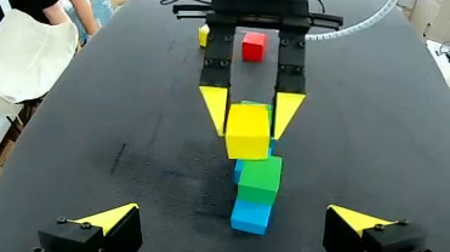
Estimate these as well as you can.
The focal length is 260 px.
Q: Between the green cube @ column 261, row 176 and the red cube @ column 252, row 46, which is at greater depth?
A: The more distant is the red cube.
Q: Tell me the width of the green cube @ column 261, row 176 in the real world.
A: Roughly 0.030 m.
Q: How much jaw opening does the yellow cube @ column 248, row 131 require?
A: 0.031 m
